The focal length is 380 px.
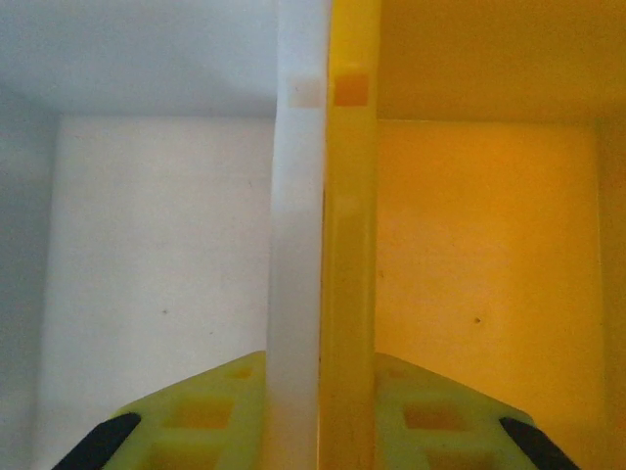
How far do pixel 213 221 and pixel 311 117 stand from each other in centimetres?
8.9

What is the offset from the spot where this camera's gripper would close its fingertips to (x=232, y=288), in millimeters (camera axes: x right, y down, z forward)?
(-32, -14, 53)

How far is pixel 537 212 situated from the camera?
0.471ft

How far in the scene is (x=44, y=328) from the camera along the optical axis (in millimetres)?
147

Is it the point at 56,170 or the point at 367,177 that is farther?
the point at 56,170

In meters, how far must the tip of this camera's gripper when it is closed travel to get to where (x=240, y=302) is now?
0.060

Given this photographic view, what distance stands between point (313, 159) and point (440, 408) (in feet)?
0.159

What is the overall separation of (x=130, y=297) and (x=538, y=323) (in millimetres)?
155

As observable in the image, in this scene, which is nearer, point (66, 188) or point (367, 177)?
point (367, 177)

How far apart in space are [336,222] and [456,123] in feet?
0.344

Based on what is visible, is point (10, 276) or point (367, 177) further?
point (10, 276)

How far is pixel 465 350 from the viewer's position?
0.460 ft

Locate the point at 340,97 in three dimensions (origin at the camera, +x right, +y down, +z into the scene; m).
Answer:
(0.005, -0.024, 0.068)

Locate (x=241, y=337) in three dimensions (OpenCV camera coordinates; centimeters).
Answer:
(-2.7, 3.9, 14.4)

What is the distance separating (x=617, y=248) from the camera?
0.135 m

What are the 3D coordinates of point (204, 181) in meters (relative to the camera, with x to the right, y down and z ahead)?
(-0.043, -0.021, 0.150)

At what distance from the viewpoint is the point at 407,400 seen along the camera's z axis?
0.066m

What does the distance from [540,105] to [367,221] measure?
0.357 feet

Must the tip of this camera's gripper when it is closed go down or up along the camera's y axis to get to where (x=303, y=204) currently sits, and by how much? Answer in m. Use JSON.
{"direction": "up", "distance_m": 0.040}

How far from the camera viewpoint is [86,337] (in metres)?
0.147

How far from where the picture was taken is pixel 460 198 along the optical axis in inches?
5.70

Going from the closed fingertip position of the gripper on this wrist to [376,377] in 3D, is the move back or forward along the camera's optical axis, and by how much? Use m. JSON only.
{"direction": "back", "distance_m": 0.020}

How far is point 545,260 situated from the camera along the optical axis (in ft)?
0.466

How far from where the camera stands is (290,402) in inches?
2.57

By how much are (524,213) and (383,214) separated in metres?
0.053
